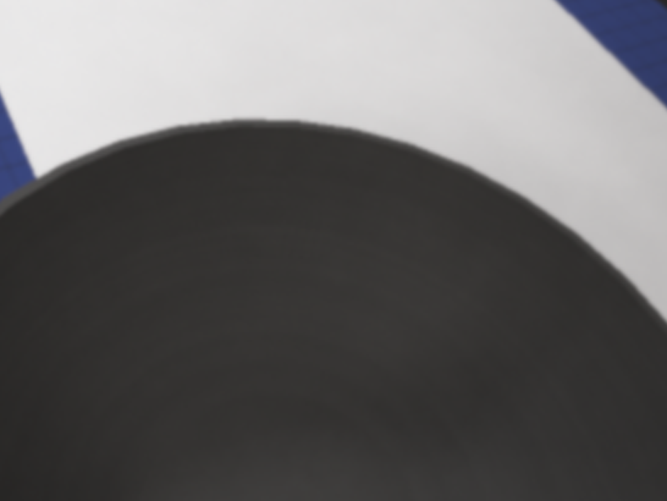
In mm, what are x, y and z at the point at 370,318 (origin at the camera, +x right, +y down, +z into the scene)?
(11, 22, 227)

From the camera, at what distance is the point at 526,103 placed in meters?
0.341

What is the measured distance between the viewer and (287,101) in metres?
0.303

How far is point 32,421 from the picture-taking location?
0.175 metres

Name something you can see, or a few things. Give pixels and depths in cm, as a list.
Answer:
- bowl (291, 433): 21.0 cm

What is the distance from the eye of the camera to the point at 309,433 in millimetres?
212

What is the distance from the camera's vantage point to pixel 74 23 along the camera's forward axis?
0.300m

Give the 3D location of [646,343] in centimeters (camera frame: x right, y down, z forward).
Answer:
(8.0, 2.4, 19.6)

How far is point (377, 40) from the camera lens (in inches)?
13.50

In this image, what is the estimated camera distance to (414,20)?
35.9 centimetres

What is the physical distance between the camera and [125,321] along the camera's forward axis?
0.200 meters
